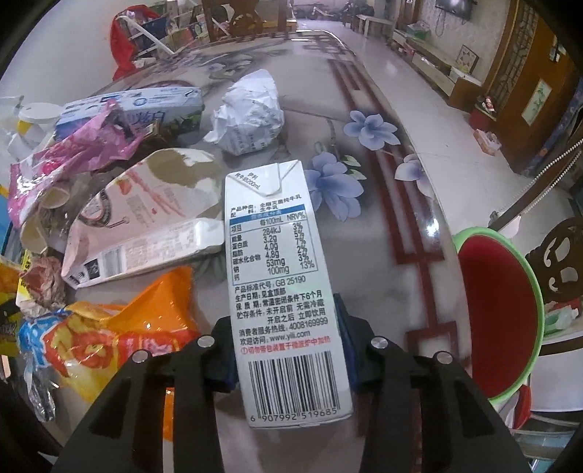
1. Check which of the point at [240, 106] and the point at [345, 122] is farther from the camera.
point at [345, 122]
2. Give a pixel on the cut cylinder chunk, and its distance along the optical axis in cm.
No cut cylinder chunk visible.
3. Can you tell how far the white milk carton is from the camera? (Unit: cm) Just the number.
7.9
